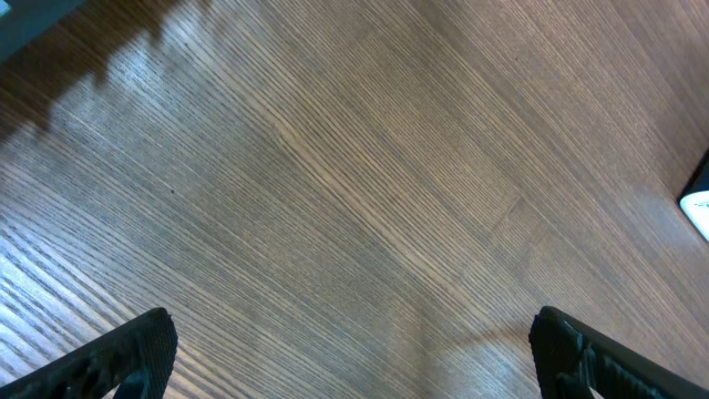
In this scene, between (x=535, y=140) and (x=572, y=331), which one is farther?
(x=535, y=140)

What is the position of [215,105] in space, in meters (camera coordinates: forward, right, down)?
(0.207, -0.081, -0.055)

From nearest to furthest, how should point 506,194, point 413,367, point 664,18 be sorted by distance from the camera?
point 413,367 < point 506,194 < point 664,18

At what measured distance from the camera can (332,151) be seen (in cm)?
22.8

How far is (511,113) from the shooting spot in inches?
10.65

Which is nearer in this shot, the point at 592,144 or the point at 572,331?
the point at 572,331

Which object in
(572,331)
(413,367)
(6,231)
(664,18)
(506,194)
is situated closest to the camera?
(572,331)

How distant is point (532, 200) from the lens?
0.28 m

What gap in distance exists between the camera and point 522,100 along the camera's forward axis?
0.898 ft

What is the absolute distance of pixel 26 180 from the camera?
0.589ft

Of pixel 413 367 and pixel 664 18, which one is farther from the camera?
pixel 664 18

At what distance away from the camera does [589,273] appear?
0.29 meters

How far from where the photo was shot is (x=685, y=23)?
12.94 inches

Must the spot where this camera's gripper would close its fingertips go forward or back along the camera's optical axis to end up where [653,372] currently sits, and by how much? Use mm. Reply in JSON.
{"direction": "back", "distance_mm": 33}

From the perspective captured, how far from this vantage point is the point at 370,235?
23.6 centimetres

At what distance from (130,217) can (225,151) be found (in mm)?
62

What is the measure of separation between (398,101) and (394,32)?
46 mm

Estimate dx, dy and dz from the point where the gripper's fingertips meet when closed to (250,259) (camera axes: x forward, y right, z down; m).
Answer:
(0.118, -0.061, 0.002)

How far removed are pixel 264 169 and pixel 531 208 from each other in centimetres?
20.1

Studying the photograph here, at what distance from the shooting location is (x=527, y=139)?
10.84 inches

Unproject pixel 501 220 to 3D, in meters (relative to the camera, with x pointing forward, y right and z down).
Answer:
(0.268, 0.108, 0.015)

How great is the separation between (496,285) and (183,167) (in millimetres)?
227

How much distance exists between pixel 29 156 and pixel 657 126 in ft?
1.51

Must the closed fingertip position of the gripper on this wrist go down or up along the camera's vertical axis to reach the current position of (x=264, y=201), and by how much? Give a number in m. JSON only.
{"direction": "up", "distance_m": 0.033}

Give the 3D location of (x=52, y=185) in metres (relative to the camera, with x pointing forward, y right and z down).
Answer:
(0.183, -0.156, -0.008)

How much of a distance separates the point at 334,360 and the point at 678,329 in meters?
0.33

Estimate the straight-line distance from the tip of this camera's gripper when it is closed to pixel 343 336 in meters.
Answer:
0.15
